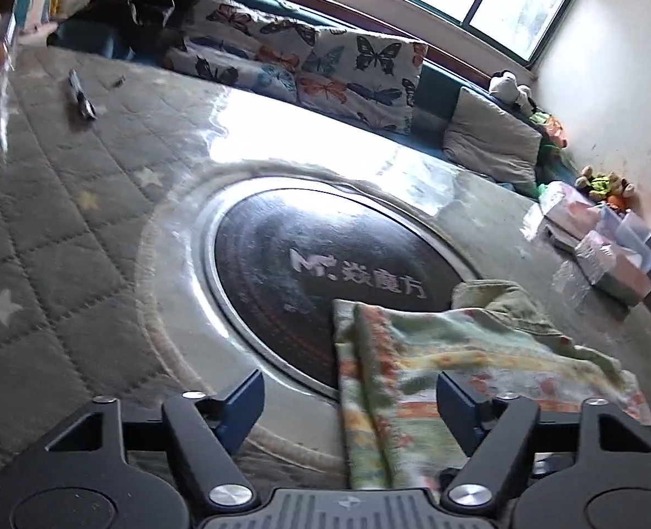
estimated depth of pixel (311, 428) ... 0.197 m
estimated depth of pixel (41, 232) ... 0.214 m
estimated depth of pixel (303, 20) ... 1.723 m
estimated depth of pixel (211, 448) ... 0.077 m
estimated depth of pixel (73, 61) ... 0.427 m
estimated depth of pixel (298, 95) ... 1.689 m
